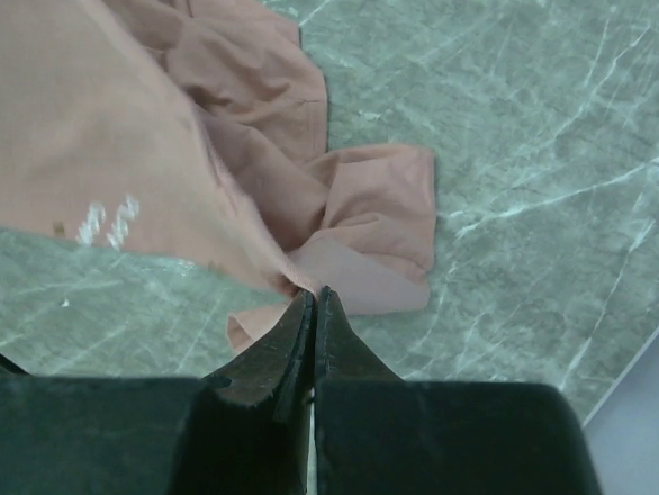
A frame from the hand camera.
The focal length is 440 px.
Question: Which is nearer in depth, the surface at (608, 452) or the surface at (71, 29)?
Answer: Going with the surface at (71, 29).

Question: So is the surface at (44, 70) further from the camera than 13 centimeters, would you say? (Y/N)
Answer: Y

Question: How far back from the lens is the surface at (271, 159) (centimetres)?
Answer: Depth: 35.7 centimeters.

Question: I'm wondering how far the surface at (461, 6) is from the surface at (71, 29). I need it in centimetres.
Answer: It's about 28.6 centimeters.

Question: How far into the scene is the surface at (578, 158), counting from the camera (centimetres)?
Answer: It's 35.7 centimeters away.

